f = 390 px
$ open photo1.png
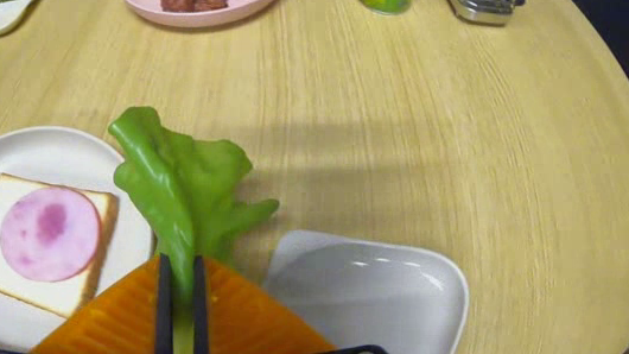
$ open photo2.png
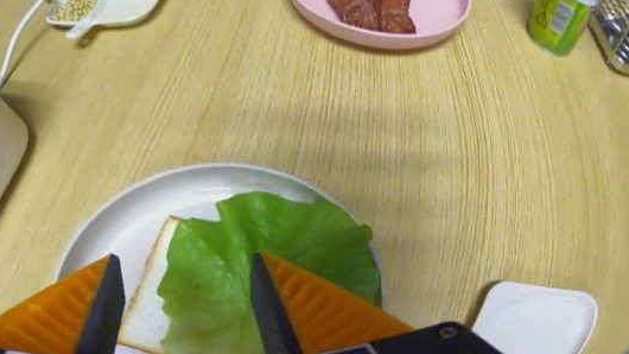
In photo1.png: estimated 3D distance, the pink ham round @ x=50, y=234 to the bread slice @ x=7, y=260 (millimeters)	39
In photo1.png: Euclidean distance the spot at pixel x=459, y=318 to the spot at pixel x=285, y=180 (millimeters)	173
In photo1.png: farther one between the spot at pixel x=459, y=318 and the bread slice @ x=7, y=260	spot at pixel x=459, y=318
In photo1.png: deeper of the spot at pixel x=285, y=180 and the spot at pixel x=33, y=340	spot at pixel x=285, y=180
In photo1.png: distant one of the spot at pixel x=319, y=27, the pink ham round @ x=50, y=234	spot at pixel x=319, y=27
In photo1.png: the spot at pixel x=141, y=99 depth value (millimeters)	314
